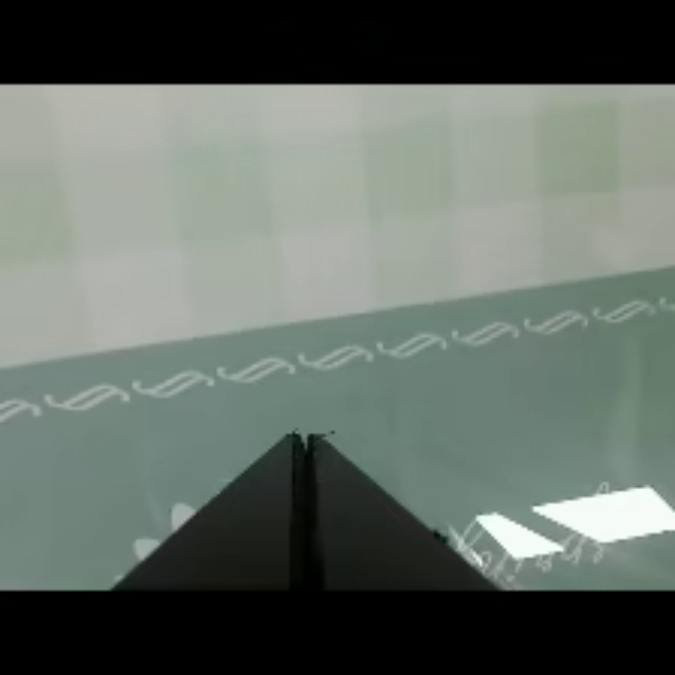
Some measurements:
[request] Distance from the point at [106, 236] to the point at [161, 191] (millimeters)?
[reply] around 28 mm
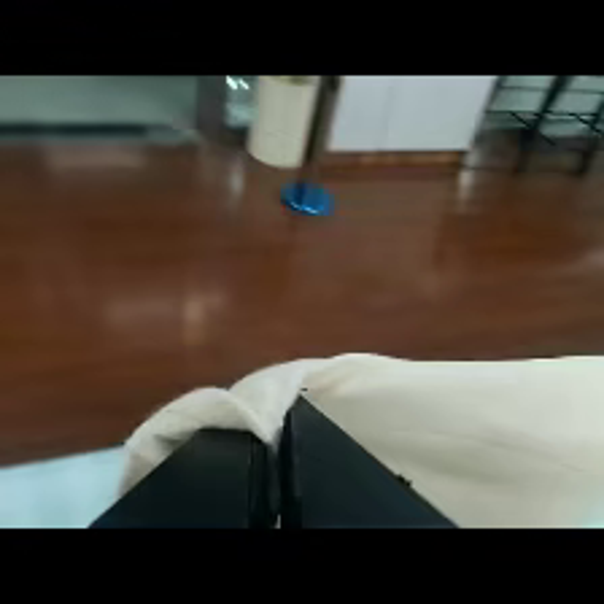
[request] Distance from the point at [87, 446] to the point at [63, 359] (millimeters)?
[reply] around 162 mm
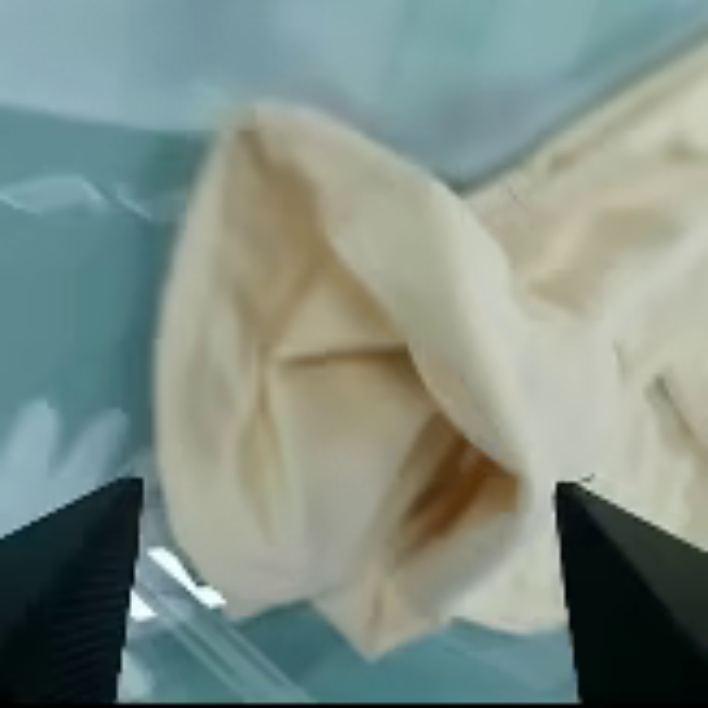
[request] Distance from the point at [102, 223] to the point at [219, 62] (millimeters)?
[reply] around 51 mm
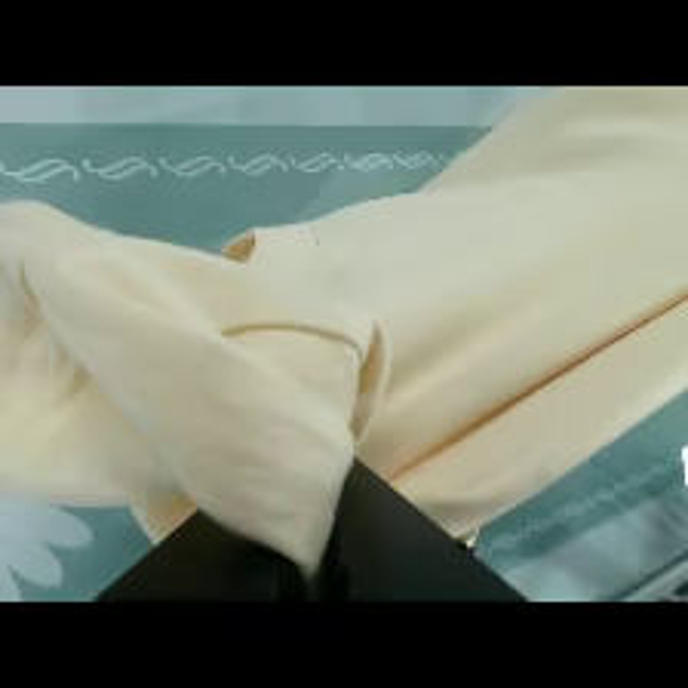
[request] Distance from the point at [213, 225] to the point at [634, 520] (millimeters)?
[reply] around 359 mm
